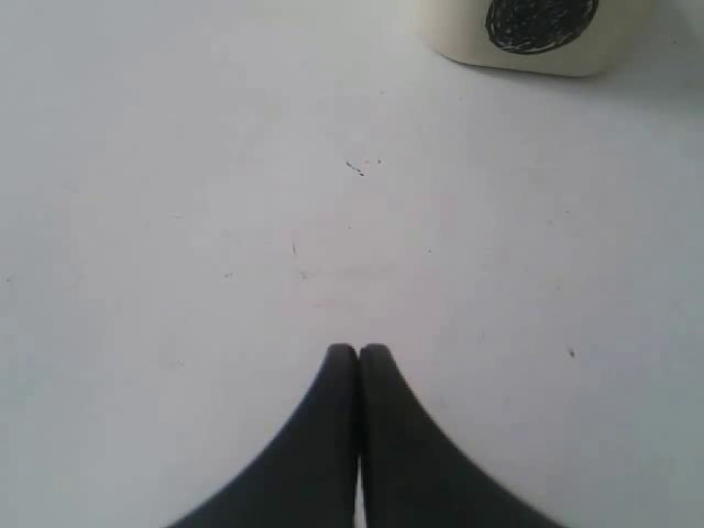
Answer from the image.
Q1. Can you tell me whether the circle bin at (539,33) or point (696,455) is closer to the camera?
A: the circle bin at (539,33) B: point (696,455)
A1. B: point (696,455)

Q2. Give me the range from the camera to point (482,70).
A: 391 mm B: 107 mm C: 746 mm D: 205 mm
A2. A: 391 mm

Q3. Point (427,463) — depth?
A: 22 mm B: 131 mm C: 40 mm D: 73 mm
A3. D: 73 mm

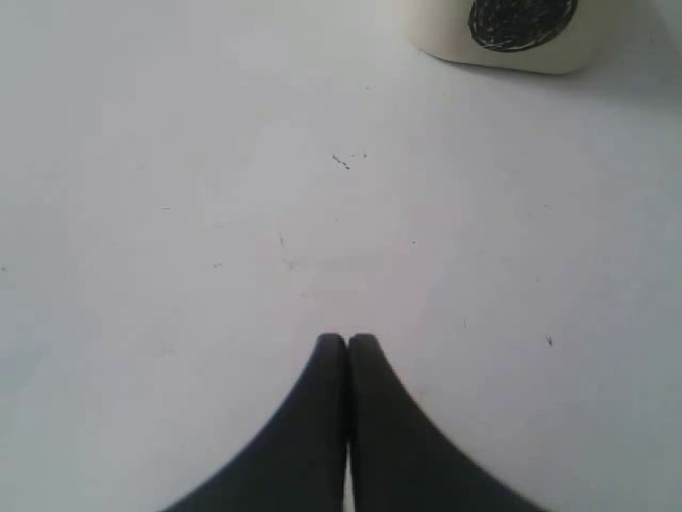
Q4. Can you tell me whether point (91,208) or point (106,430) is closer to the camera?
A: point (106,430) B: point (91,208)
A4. A: point (106,430)

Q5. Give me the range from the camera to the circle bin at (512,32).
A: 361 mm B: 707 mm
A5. A: 361 mm

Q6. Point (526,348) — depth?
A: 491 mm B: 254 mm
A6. B: 254 mm

